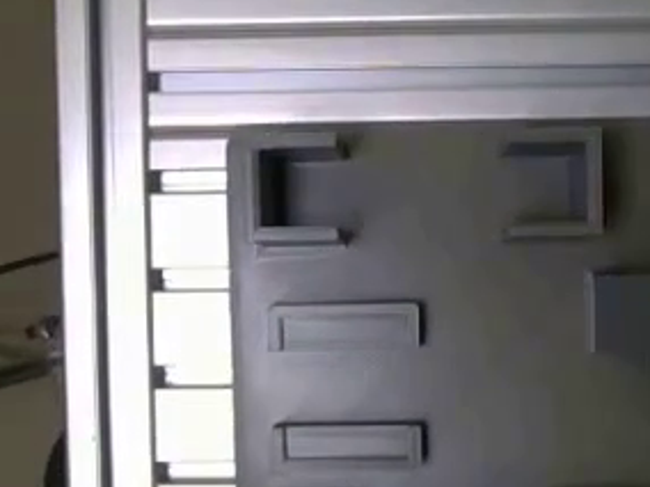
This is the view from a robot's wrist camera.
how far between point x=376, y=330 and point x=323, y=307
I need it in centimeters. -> 2.2 centimetres.
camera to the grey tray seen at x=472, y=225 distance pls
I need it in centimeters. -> 35.2 centimetres.
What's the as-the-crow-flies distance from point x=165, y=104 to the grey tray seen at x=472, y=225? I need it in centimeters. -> 13.2 centimetres.
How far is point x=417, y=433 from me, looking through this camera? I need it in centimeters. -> 34.2 centimetres.
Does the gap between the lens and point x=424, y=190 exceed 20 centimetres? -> Yes.
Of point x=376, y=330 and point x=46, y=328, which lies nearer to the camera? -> Point x=376, y=330.
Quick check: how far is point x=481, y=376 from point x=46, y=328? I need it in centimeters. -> 61.9 centimetres.
